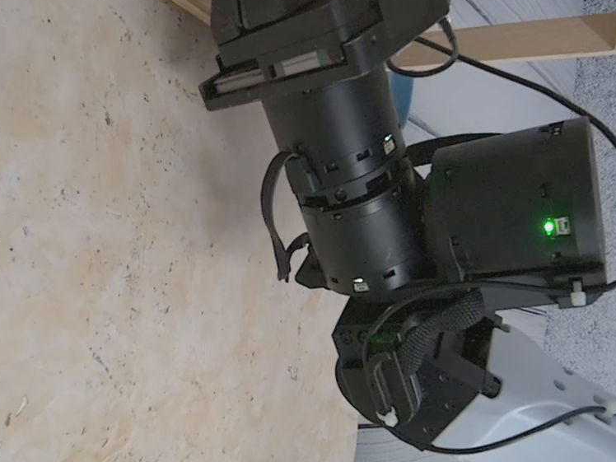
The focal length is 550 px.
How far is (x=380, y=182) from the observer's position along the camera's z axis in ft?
0.880

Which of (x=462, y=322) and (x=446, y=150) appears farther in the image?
(x=462, y=322)

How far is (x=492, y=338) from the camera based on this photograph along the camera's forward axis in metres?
0.312

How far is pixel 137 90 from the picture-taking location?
279 mm

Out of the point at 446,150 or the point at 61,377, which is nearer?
the point at 61,377

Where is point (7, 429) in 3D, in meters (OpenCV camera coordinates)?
(-0.126, 0.079, 0.208)

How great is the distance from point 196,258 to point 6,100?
17.0 centimetres

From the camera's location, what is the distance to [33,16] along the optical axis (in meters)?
0.209

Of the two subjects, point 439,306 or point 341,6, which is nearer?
point 341,6

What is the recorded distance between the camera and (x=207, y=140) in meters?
0.349

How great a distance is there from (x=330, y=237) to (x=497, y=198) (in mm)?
71

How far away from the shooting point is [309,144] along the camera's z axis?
253 millimetres

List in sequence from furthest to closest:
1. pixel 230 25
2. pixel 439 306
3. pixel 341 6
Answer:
1. pixel 439 306
2. pixel 230 25
3. pixel 341 6

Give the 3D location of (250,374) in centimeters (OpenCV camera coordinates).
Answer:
(-4.7, 10.9, 44.1)

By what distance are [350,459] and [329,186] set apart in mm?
596

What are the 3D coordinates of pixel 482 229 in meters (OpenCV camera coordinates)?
(0.070, 0.000, 0.258)

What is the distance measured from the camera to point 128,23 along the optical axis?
0.873 ft

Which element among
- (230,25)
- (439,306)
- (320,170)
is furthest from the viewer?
(439,306)

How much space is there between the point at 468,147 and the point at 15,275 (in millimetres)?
199

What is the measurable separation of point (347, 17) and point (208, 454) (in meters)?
0.295

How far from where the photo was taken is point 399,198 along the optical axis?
0.270 meters

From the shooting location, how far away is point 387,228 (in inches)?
10.69

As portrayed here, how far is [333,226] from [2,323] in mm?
155
